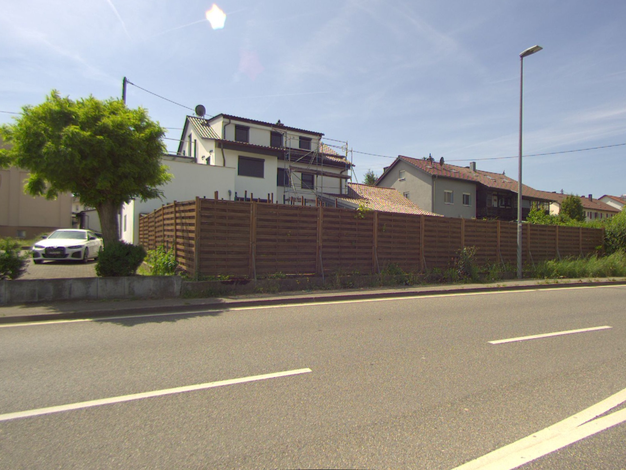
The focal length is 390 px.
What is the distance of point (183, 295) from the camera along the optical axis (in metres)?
8.54

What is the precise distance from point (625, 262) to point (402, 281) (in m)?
12.2

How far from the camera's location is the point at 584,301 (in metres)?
9.02

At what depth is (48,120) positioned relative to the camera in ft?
26.2

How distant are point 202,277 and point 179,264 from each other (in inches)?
45.9

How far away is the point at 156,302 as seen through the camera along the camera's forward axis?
300 inches

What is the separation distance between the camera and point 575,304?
8.72 metres

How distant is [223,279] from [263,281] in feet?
3.21

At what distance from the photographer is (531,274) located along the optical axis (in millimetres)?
14352

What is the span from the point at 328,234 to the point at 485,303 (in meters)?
4.34

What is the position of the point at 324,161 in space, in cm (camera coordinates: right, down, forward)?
(85, -502, 2761)

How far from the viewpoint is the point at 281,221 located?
32.9ft

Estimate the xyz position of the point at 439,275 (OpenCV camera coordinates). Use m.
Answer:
(4.09, 1.26, 12.24)

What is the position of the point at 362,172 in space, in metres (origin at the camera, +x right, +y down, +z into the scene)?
(8.32, -9.98, 64.20)

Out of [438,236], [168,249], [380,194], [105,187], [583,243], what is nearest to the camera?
[105,187]

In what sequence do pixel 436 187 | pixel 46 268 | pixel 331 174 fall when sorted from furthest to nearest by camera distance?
pixel 436 187, pixel 331 174, pixel 46 268

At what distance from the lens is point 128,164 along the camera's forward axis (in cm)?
866

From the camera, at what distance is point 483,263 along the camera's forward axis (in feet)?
44.7

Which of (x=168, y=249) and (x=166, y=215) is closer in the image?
(x=168, y=249)

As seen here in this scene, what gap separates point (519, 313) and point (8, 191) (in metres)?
53.6

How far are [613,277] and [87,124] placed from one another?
1709 centimetres

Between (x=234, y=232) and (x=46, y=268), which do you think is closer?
(x=234, y=232)

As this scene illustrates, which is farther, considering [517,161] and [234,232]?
[517,161]
